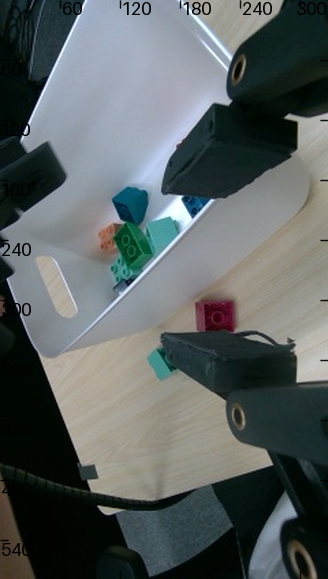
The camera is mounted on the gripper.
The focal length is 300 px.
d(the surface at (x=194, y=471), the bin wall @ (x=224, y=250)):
10.7 inches
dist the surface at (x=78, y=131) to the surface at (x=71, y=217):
4.2 inches
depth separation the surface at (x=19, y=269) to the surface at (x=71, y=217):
2.2 inches
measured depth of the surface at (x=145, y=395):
15.3 inches
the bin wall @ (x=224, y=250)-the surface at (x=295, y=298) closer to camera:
the bin wall @ (x=224, y=250)
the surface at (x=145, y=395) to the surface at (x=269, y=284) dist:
8.6 inches
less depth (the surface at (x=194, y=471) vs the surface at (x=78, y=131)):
the surface at (x=78, y=131)
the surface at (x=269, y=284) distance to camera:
11.1 inches
